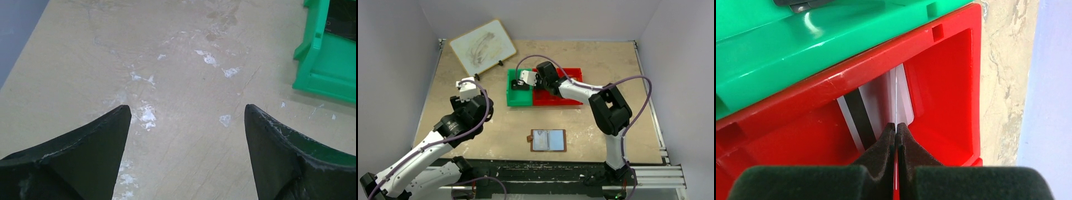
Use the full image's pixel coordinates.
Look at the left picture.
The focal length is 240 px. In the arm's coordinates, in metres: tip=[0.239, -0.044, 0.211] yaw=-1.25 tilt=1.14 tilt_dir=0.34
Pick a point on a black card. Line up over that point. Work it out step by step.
Black card: pixel (349, 19)
Spot straight below the gripper: (197, 129)
Gap right in the picture ≈ 0.230 m
Gap up in the picture ≈ 0.161 m
Picture right, in the arm's axes = (cos(yaw), sin(yaw)) = (cos(-1.25), sin(-1.25)) = (0.315, -0.949)
Picture up, in the arm's axes = (-sin(yaw), cos(yaw)) = (0.949, 0.315)
Move = gap right × picture right + gap up × picture up = 0.230 × (0.315, -0.949) + 0.161 × (0.949, 0.315) = (0.225, -0.168) m
Goal = tip + move = (0.239, -0.044) + (0.225, -0.168) = (0.464, -0.212) m
Distance to move = √(0.225² + (-0.168)²) = 0.281 m
Already lined up (within 0.02 m)? 0.281 ≥ 0.02, so no
